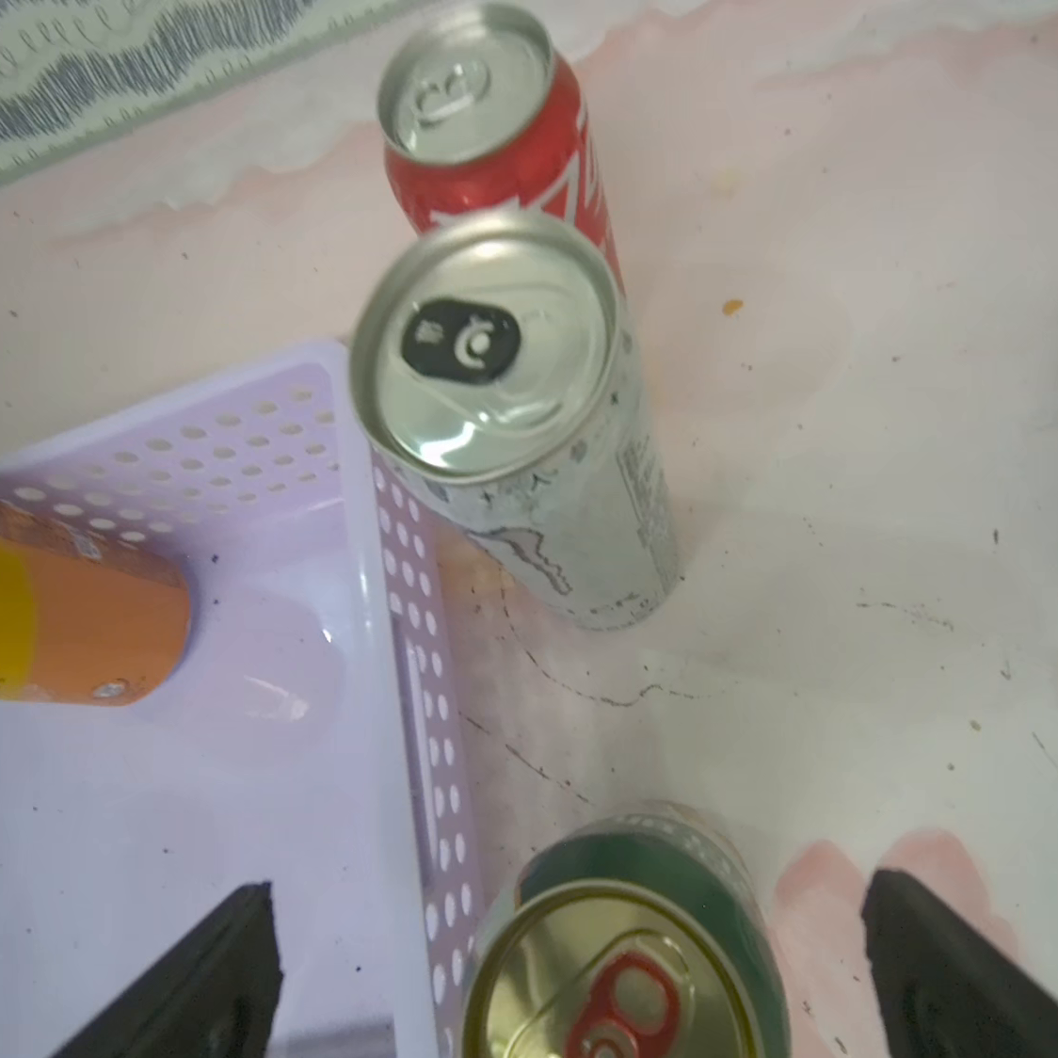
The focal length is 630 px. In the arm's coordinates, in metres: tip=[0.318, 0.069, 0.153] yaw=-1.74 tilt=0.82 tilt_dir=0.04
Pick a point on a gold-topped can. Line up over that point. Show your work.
Gold-topped can: at (628, 1017)
Going straight down, the gripper lands at: (601, 889)
Error right in the picture ≈ 0.004 m
Error up in the picture ≈ -0.019 m
Picture right, in the arm's axes = (cos(yaw), sin(yaw)) = (cos(-1.74), sin(-1.74)) = (-0.168, -0.986)
Picture up, in the arm's axes = (-sin(yaw), cos(yaw)) = (0.986, -0.168)
Move = error right · picture right + error up · picture up = 0.004 · (-0.168, -0.986) + (-0.019) · (0.986, -0.168) = (-0.019, -0.001) m
Goal = tip + move = (0.318, 0.069) + (-0.019, -0.001) = (0.299, 0.068) m
Length of the move = √((-0.019)² + (-0.001)²) = 0.019 m
Lined up already (within 0.02 m)? 0.019 < 0.02, so yes
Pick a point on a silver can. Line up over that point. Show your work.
Silver can: at (496, 382)
Going straight down, the gripper lands at: (601, 889)
Error right in the picture ≈ -0.013 m
Error up in the picture ≈ 0.084 m
Picture right, in the arm's axes = (cos(yaw), sin(yaw)) = (cos(-1.74), sin(-1.74)) = (-0.168, -0.986)
Picture up, in the arm's axes = (-sin(yaw), cos(yaw)) = (0.986, -0.168)
Move = error right · picture right + error up · picture up = -0.013 · (-0.168, -0.986) + 0.084 · (0.986, -0.168) = (0.085, -0.001) m
Goal = tip + move = (0.318, 0.069) + (0.085, -0.001) = (0.403, 0.068) m
Length of the move = √(0.085² + (-0.001)²) = 0.085 m
Lined up already (within 0.02 m)? 0.085 ≥ 0.02, so no
